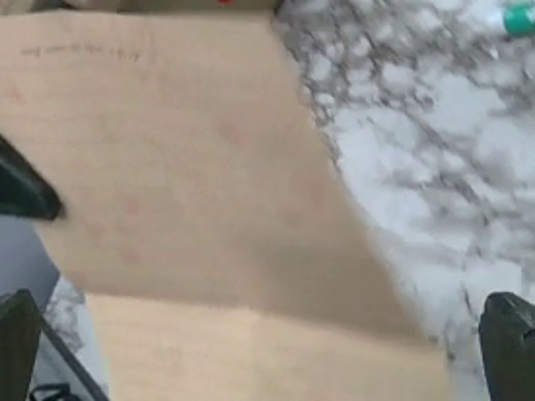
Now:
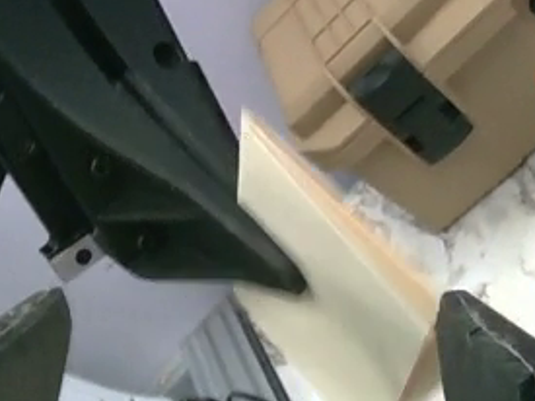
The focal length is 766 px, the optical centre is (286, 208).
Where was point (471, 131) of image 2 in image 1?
hidden
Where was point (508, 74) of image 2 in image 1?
out of view
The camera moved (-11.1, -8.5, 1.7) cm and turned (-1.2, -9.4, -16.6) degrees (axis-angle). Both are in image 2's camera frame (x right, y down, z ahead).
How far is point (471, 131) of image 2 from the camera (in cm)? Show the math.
In image 1: hidden, so can't triangulate
Depth ≈ 63.9 cm
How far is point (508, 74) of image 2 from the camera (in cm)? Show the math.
In image 1: out of view, so can't triangulate
Depth ≈ 63.3 cm
